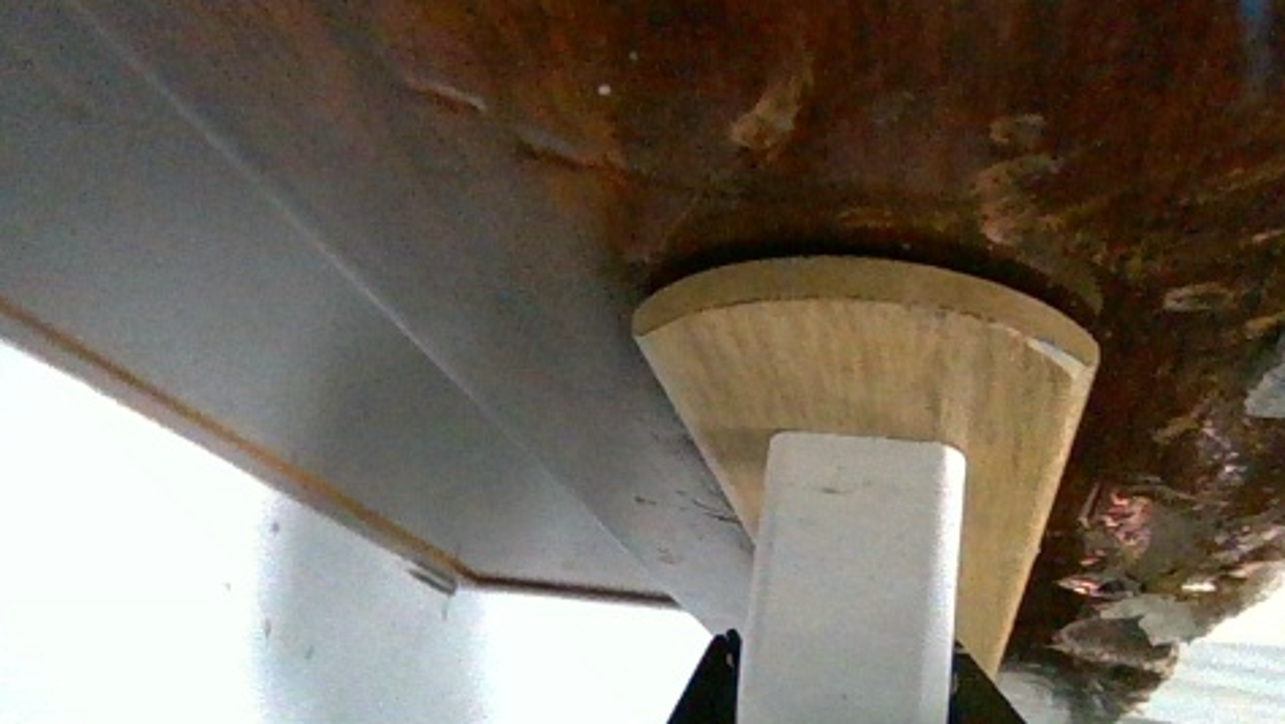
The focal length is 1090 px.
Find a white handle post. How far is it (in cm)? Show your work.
Location: (849, 635)
Opposite edges: (742, 653), (950, 659)
Size in pixels = √((950 - 742)² + (659 - 653)²) = 208 px
Real size ≈ 1.4 cm
Distance from the camera = focal length × real size / size in pixels = 1090 × 1.4 / 208 = 7.3 cm
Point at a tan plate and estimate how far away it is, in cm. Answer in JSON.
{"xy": [866, 337], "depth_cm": 6.5}
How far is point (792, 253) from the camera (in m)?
0.067
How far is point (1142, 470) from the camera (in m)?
0.087
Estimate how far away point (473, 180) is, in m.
0.067
